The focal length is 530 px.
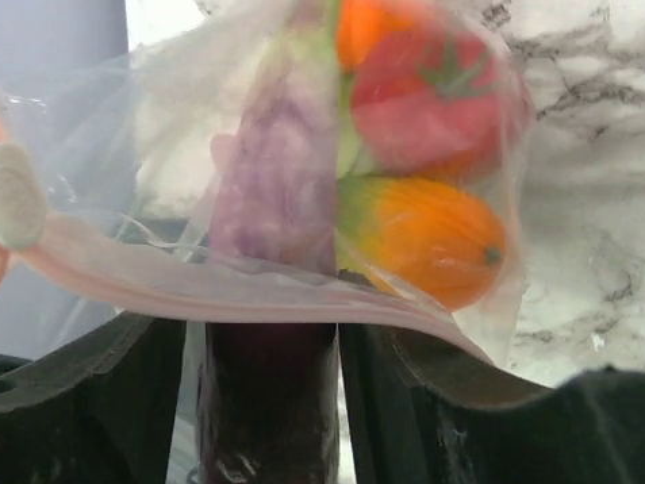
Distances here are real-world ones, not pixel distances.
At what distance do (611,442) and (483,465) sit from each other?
0.065 ft

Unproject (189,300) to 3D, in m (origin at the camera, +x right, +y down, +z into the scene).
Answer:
(-0.027, 0.012, 0.108)

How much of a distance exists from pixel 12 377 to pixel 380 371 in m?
0.062

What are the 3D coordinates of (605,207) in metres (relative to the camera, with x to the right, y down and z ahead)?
(0.145, -0.018, 0.280)

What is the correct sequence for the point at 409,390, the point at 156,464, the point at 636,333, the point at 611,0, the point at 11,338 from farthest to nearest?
1. the point at 11,338
2. the point at 636,333
3. the point at 611,0
4. the point at 156,464
5. the point at 409,390

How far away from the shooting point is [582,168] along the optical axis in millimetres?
284

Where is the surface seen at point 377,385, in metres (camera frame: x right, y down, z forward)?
(0.011, 0.028, 0.106)

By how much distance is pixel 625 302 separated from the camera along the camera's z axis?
0.282m

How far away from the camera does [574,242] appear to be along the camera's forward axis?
293 mm

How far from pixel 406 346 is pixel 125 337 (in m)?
0.052

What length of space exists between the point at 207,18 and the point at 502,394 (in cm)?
47.5

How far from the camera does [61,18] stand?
0.565m

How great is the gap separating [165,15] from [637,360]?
48.6 cm

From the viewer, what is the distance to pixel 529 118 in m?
0.295

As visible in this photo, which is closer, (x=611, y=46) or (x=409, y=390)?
(x=409, y=390)

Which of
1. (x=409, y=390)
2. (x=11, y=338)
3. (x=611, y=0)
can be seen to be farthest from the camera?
(x=11, y=338)

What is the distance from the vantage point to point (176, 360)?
138 millimetres

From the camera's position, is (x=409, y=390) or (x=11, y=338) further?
(x=11, y=338)

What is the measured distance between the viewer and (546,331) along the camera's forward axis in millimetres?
312

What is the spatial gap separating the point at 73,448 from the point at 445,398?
2.01 inches

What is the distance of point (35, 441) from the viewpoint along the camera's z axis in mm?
62

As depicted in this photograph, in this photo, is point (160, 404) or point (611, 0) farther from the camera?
point (611, 0)

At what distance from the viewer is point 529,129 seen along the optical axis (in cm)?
29.6
